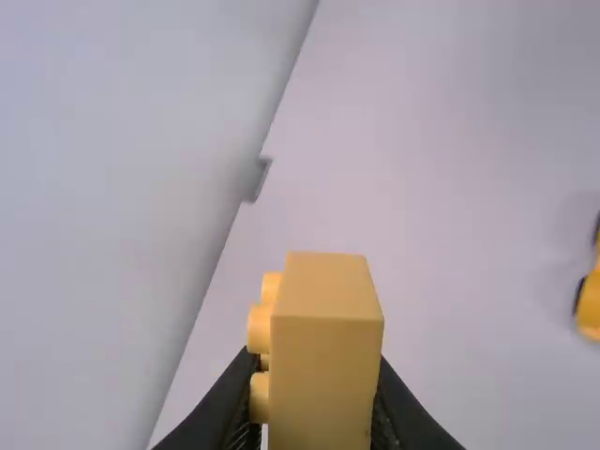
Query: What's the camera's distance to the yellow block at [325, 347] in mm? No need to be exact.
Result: About 67 mm.
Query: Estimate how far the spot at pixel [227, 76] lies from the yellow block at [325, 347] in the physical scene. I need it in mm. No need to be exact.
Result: 471 mm
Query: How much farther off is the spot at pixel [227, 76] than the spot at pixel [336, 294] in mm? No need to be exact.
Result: Close to 395 mm.
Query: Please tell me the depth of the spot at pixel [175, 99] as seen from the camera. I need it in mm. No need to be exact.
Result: I'd say 431 mm.
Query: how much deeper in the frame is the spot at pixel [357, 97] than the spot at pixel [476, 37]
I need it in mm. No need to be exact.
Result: Approximately 77 mm.
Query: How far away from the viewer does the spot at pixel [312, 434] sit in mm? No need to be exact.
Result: Maybe 66 mm.
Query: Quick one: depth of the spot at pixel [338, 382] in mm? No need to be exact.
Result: Roughly 69 mm.
